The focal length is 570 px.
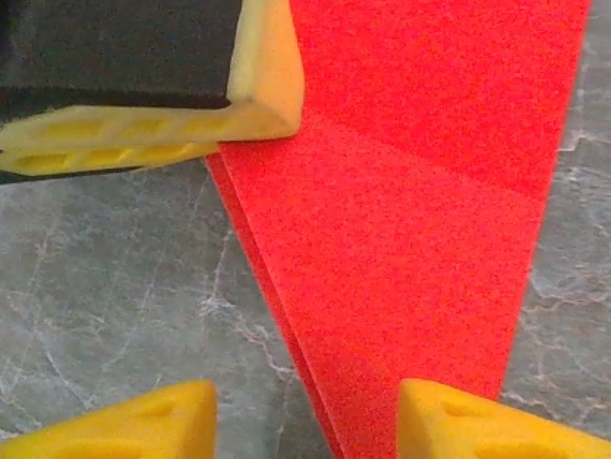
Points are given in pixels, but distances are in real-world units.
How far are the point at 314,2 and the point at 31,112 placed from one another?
3.77 inches

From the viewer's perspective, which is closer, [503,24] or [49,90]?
[49,90]

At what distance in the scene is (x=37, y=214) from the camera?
159mm

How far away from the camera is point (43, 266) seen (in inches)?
6.07

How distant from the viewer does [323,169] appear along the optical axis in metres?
0.140

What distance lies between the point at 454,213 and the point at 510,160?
2.0 centimetres

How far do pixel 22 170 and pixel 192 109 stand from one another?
37 mm

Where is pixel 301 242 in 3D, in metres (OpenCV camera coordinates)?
(-0.001, 0.003, 0.136)

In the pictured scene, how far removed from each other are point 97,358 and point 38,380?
0.016m

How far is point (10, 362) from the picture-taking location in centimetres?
14.8

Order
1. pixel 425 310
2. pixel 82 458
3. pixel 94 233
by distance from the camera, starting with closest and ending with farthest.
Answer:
1. pixel 82 458
2. pixel 425 310
3. pixel 94 233

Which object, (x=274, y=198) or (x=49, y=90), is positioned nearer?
(x=49, y=90)

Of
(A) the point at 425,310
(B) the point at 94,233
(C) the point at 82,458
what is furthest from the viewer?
(B) the point at 94,233

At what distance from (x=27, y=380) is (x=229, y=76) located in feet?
0.327

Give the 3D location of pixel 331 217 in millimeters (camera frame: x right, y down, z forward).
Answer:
(6, -3, 137)

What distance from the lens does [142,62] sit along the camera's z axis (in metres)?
0.083

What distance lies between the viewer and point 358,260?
5.28 inches

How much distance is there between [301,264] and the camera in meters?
0.135

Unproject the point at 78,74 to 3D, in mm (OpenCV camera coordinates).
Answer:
(-31, -21, 77)

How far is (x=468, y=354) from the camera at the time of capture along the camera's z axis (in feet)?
0.416

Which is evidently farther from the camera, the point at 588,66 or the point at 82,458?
the point at 588,66

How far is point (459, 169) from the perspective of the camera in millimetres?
139

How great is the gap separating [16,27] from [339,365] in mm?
91
